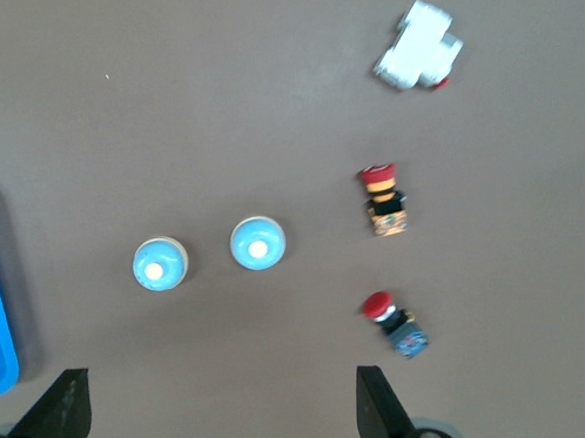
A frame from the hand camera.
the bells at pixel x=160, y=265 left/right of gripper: left
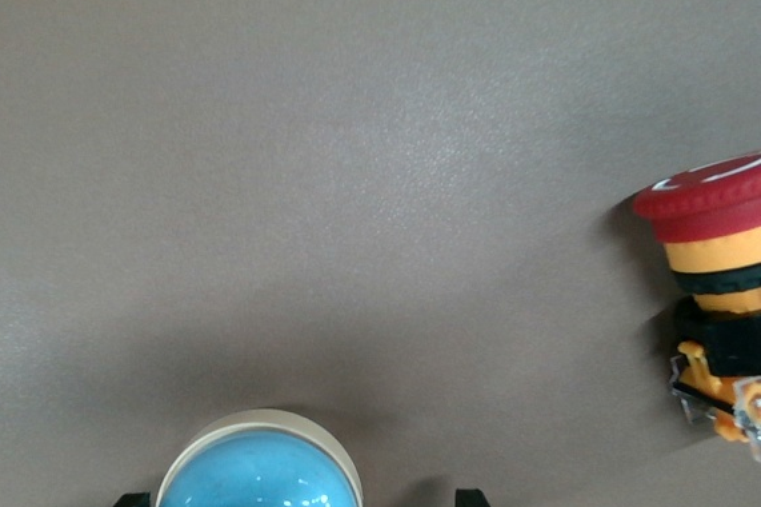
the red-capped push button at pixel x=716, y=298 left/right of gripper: right
